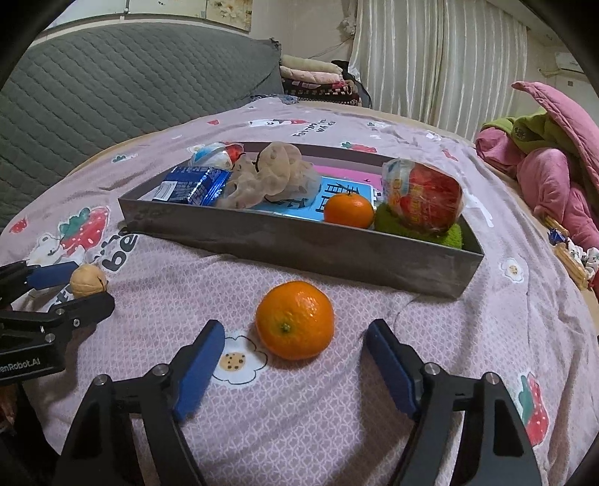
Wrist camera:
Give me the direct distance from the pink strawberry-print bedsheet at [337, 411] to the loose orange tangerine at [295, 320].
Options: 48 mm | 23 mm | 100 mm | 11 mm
48 mm
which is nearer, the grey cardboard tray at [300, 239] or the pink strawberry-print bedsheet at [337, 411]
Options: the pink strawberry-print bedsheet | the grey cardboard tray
the pink strawberry-print bedsheet
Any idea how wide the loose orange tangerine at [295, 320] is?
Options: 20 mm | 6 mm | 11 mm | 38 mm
38 mm
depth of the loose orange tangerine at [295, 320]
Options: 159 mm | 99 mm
99 mm
